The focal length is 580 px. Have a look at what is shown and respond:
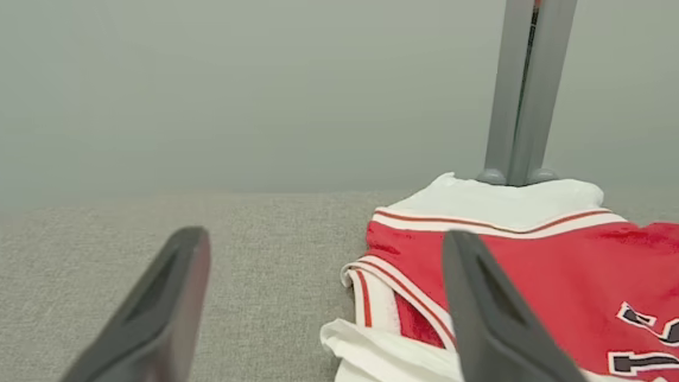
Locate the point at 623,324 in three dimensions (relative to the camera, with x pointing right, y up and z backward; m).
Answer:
(0.137, -0.065, -0.284)

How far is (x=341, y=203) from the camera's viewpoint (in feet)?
1.42

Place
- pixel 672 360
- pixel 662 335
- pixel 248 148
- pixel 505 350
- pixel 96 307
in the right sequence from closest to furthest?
pixel 505 350, pixel 672 360, pixel 662 335, pixel 96 307, pixel 248 148

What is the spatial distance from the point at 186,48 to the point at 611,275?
1.738ft

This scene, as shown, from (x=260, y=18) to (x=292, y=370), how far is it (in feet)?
1.60

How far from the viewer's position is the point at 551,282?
12.71 inches

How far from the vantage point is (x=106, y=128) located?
0.72m

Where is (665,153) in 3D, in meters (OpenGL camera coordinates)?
(0.412, 0.047, -0.756)

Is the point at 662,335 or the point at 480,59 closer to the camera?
the point at 662,335

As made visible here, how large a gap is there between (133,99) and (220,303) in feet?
1.53

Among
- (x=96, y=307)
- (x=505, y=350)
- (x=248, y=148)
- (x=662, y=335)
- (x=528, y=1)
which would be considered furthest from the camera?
(x=248, y=148)

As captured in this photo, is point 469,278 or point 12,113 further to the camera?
point 12,113

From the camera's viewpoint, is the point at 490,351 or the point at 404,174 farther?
the point at 404,174

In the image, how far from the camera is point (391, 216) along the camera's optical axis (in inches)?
15.06

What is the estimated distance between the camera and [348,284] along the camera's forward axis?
1.079ft

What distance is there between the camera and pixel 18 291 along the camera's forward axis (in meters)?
0.34

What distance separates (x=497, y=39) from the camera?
685mm

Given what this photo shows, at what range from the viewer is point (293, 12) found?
0.66 m

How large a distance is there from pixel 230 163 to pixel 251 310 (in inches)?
18.09

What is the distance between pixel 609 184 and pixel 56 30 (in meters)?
0.71

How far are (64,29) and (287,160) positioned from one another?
12.08 inches

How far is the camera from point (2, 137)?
724 mm

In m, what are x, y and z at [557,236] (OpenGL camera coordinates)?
(0.133, -0.028, -0.360)
